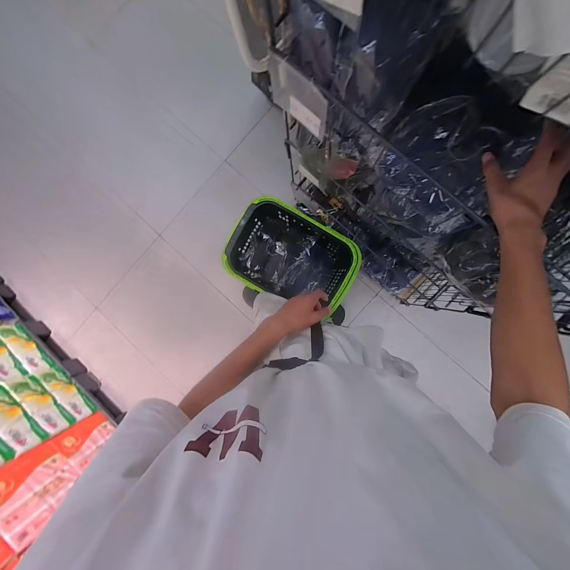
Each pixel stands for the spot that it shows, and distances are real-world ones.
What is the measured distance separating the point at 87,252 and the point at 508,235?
2147 mm

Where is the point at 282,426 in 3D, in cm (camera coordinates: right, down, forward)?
(-0.3, 14.2, 25.1)

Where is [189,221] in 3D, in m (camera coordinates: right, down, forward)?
(-0.611, -0.405, 1.597)

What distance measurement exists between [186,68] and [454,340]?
2.633 m

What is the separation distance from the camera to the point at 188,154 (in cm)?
181.7

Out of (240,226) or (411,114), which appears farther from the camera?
(240,226)

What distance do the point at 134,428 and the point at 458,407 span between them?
4.734 feet

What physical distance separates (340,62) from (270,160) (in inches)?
47.39

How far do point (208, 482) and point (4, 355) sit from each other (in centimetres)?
179.7

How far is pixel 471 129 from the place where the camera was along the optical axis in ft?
1.417

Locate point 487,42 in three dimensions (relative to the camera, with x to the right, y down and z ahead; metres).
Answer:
(0.190, -0.228, 0.234)

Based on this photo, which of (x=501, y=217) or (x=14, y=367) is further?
(x=14, y=367)

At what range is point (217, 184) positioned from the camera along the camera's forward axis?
157.7cm

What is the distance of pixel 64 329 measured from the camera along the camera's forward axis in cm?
159.0

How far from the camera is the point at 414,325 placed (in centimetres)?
135.4

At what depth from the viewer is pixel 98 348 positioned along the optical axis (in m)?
1.595

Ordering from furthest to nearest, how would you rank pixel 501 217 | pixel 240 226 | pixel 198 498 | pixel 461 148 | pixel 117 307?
pixel 117 307, pixel 240 226, pixel 461 148, pixel 501 217, pixel 198 498

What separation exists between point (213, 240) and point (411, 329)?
132.5 centimetres

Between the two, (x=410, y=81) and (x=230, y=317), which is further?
(x=230, y=317)

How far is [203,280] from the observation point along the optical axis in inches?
67.46

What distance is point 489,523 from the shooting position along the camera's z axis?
19.6cm

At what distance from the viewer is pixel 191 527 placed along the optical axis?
0.165 meters

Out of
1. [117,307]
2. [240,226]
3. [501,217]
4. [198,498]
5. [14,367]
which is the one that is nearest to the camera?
[198,498]
